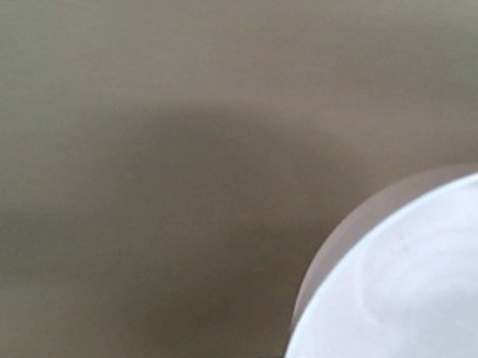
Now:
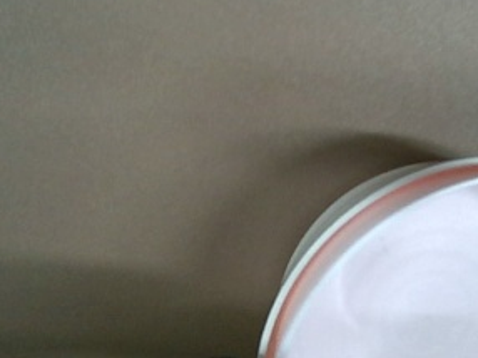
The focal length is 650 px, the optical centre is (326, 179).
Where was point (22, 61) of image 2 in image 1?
out of view
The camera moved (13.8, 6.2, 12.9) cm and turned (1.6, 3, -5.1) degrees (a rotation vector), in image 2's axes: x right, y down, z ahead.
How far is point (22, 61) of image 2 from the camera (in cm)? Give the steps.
In image 1: out of view, so can't triangulate
Estimated depth ~ 17.3 cm
